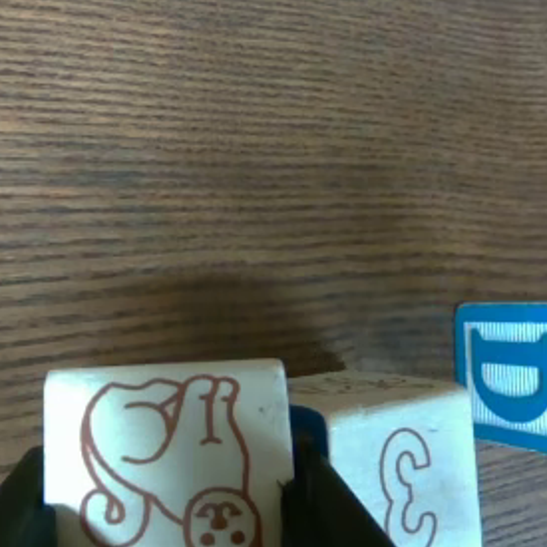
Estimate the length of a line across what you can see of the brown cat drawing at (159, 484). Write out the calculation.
Actual size ≈ 2.0 cm
Endpoints: (89, 492), (247, 475)
Size in pixels = √((247 − 89)² + (492 − 475)²) = 159 px
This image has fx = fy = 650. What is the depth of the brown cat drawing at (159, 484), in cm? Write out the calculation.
Depth = focal length × actual size / size in pixels = 650 × 2.0 / 159 = 8.2 cm
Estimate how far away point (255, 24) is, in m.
0.131
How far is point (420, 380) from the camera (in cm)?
11.6
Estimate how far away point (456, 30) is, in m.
0.156
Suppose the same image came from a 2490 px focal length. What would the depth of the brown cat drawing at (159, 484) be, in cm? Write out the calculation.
Depth = focal length × actual size / size in pixels = 2490 × 2.0 / 159 = 31.3 cm
